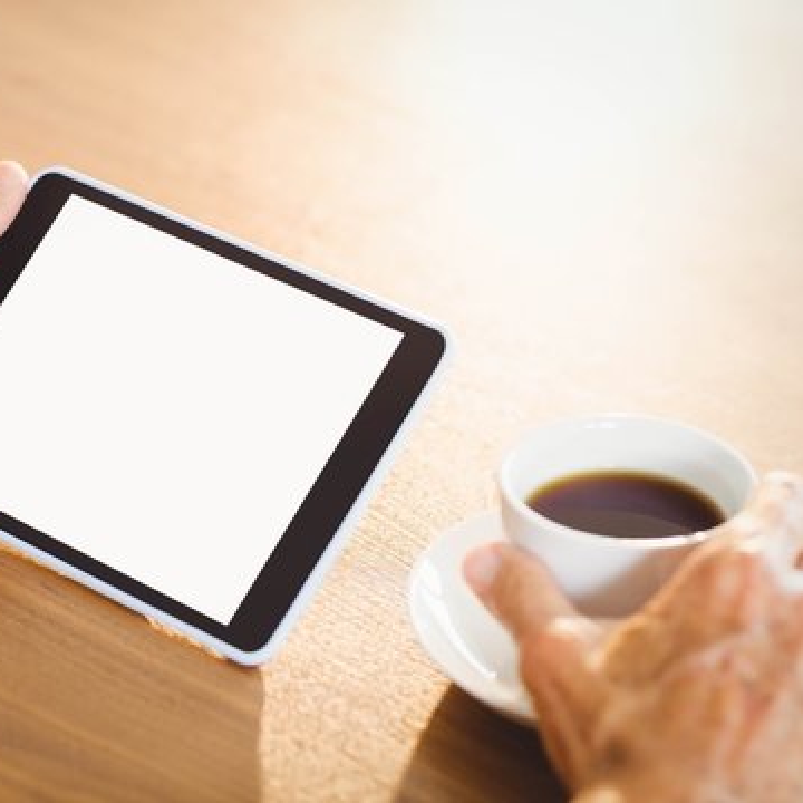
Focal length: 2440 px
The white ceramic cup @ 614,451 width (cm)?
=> 8.5 cm
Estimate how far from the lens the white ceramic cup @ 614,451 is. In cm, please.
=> 84.7 cm
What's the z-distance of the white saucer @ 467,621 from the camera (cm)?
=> 86.5 cm
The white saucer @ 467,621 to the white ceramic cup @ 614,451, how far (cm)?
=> 8.0 cm
